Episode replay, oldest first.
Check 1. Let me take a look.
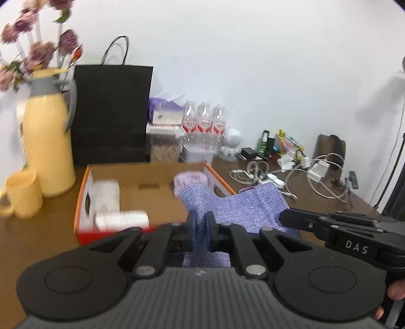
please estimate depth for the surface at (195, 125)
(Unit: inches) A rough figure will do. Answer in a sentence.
The surface at (195, 125) sits about 27 inches away.

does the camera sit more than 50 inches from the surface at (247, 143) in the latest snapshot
No.

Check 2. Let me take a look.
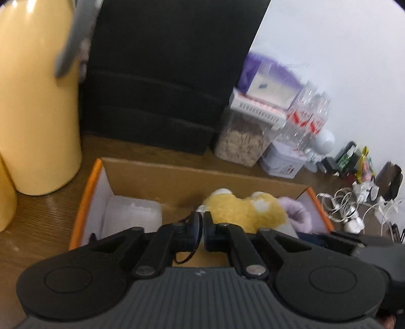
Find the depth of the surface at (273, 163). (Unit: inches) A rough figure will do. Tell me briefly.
15 inches from the camera.

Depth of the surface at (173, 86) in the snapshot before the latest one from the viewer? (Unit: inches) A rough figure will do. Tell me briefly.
Approximately 25 inches.

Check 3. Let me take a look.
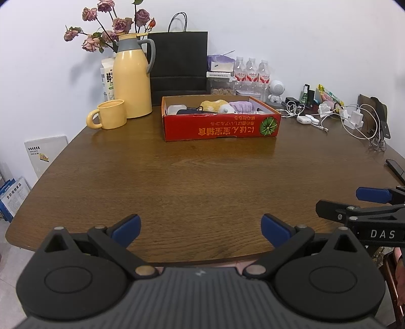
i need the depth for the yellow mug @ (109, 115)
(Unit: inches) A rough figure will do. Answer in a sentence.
The yellow mug @ (109, 115) sits about 21 inches away.

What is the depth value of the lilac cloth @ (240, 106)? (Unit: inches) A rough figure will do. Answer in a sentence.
The camera is 24 inches from the lilac cloth @ (240, 106).

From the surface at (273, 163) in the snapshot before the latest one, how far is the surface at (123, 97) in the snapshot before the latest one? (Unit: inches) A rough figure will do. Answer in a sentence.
I get 13 inches.

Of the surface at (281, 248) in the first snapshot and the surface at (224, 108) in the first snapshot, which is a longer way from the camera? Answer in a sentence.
The more distant is the surface at (224, 108) in the first snapshot.

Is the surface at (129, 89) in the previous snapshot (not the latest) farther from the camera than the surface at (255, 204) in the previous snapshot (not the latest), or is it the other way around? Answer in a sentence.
It would be the surface at (129, 89) in the previous snapshot (not the latest).

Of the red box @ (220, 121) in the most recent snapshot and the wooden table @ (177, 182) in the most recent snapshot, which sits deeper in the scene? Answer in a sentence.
I'd go with the red box.

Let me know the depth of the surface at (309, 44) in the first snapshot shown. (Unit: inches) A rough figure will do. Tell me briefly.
Depth: 29 inches.

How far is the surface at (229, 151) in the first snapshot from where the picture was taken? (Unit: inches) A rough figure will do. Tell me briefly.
Depth: 31 inches.

